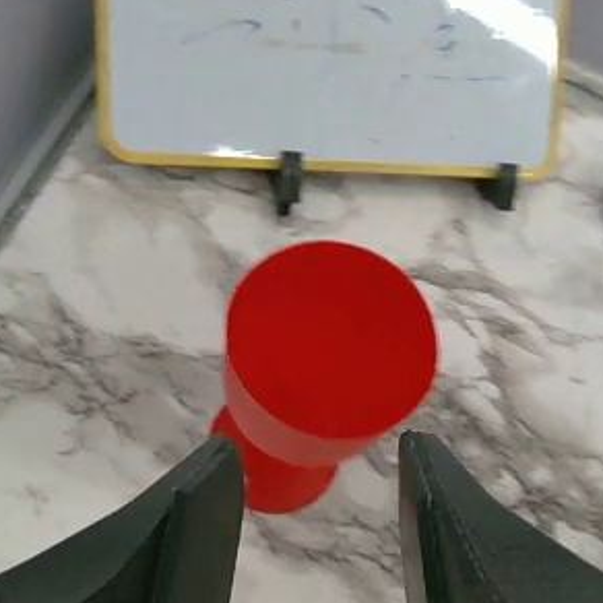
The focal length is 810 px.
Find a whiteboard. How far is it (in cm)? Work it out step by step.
Pixel: (347, 7)
Endpoints: (98, 9), (566, 9)
Span in pixels = 566 - 98 = 468 px
True span: about 30.0 cm
Distance = focal length * true span / span in pixels = 810 * 30.0 / 468 = 51.9 cm
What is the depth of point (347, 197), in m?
0.54
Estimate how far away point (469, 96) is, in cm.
53.1
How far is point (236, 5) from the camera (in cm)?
48.1
